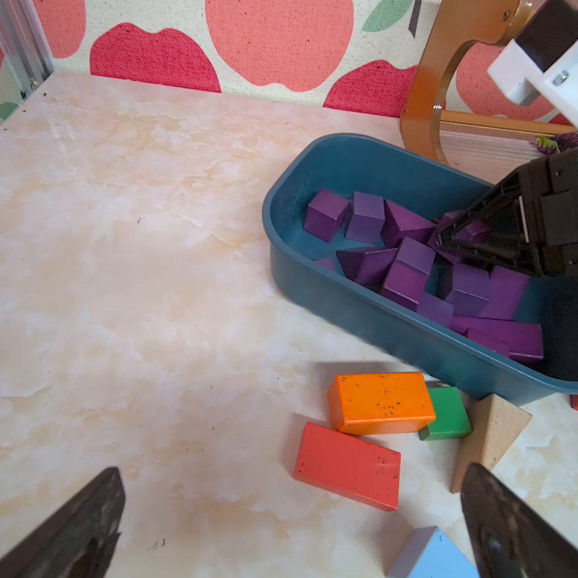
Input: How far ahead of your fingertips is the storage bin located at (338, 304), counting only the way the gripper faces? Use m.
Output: 0.143
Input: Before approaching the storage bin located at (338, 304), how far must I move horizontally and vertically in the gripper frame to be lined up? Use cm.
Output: right by 3.5, then down by 2.6
